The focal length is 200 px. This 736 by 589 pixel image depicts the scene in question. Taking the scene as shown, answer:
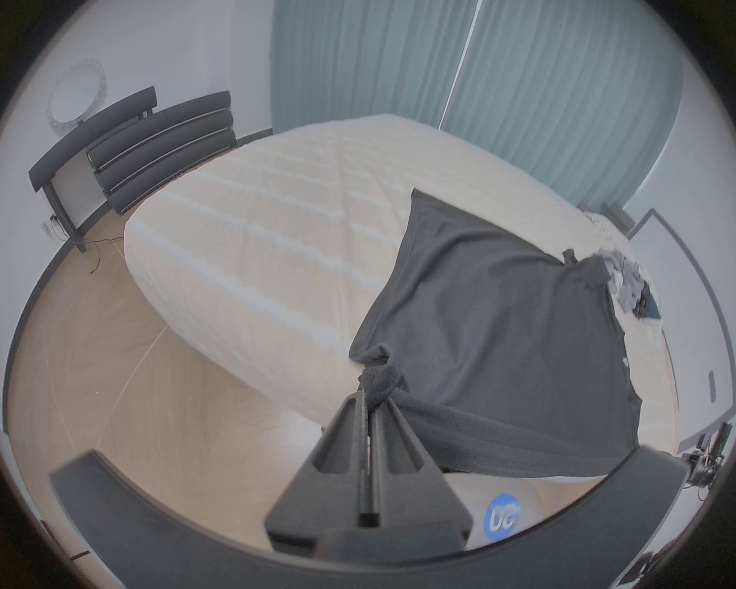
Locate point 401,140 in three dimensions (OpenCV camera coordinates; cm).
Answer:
(12.0, -53.6, 58.1)

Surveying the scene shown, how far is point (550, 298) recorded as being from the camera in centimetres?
26.0

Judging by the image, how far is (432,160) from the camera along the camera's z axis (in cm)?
50.5

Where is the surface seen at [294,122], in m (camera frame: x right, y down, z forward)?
(-0.727, -1.742, 1.554)

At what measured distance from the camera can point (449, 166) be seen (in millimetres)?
510

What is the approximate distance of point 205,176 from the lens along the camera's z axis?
0.28 metres

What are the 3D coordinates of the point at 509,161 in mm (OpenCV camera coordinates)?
(1071, -999, 1113)

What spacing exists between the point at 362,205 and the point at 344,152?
0.25 meters

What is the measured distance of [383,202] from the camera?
30.8 cm

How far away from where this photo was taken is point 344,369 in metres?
0.17

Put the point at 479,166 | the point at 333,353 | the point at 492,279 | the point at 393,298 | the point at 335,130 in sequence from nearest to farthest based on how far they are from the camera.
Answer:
the point at 333,353, the point at 393,298, the point at 492,279, the point at 335,130, the point at 479,166

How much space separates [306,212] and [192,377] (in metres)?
0.62

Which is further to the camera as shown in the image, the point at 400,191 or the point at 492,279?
the point at 400,191

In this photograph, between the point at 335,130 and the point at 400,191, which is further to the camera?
the point at 335,130

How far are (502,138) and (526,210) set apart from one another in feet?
3.79

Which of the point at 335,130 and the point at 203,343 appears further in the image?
the point at 335,130

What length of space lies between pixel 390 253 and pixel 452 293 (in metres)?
0.09

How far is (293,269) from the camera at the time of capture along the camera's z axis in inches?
8.13

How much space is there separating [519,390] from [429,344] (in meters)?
0.11

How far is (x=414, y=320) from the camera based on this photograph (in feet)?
0.64

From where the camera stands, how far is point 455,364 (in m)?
0.17

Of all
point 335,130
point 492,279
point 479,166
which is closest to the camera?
point 492,279

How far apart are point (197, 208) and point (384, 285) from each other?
0.30 meters
